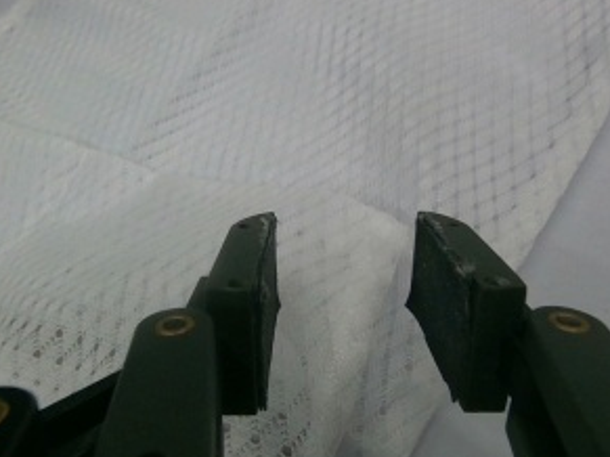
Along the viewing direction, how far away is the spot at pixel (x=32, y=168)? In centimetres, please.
Looks like 20.2 centimetres.
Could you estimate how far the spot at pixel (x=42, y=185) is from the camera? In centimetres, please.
I'd say 19.6 centimetres.
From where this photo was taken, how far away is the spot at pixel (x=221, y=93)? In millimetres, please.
Estimated at 196 millimetres.
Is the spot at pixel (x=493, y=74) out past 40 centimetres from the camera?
no
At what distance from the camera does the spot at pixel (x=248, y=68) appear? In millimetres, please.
I'd say 199 millimetres.
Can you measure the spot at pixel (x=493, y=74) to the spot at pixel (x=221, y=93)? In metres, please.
0.110 metres or so.
